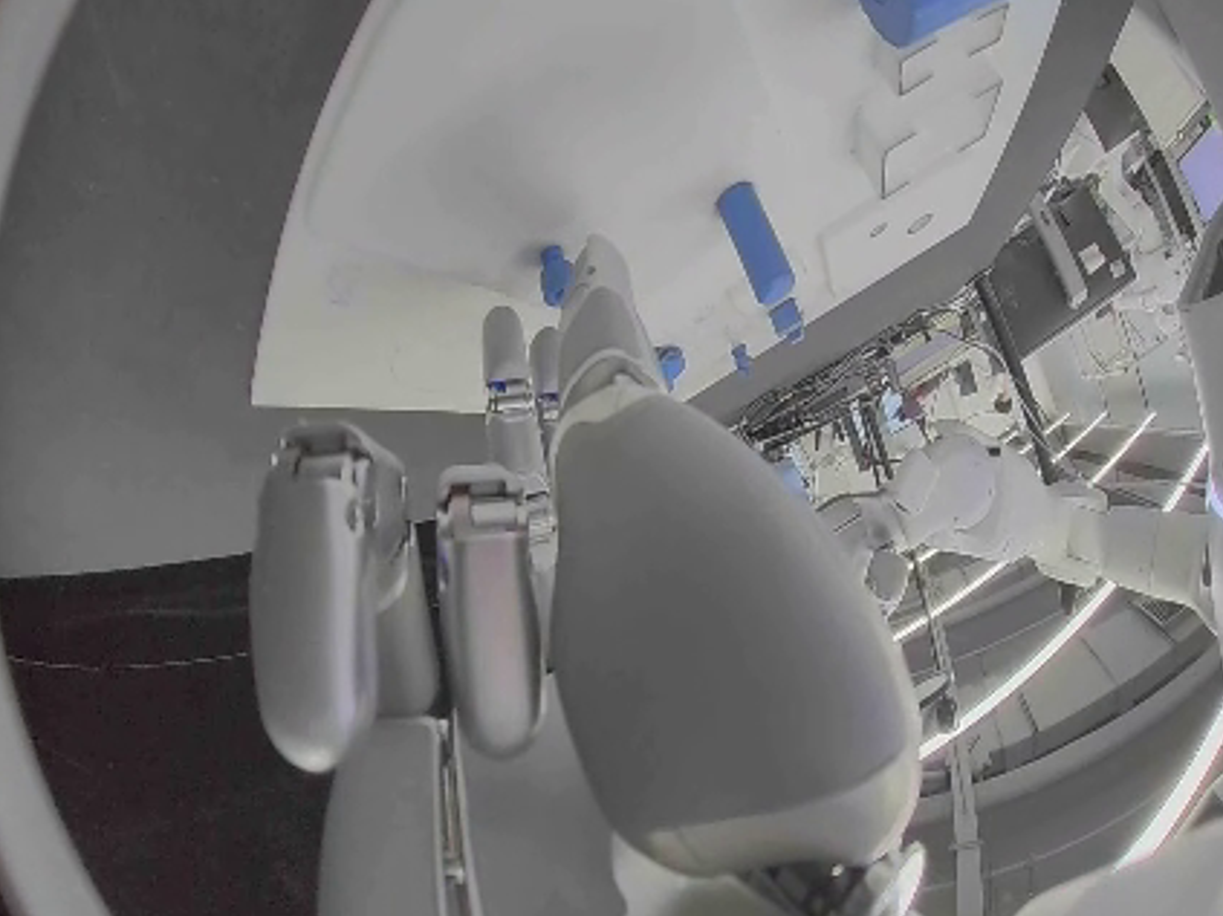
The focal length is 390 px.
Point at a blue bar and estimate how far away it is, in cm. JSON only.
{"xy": [770, 278], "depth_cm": 13.5}
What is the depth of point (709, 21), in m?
0.090
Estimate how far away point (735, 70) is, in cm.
10.8
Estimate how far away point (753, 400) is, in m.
0.683
